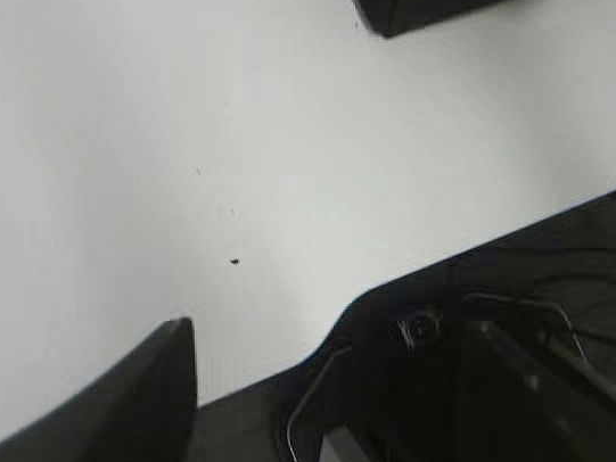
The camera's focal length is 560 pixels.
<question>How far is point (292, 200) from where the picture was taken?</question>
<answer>Around 33.8 centimetres</answer>
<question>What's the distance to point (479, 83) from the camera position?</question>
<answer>Around 36.4 centimetres</answer>
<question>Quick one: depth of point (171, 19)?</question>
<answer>Around 33.9 centimetres</answer>
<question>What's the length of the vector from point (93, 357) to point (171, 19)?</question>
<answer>Around 20.3 centimetres</answer>
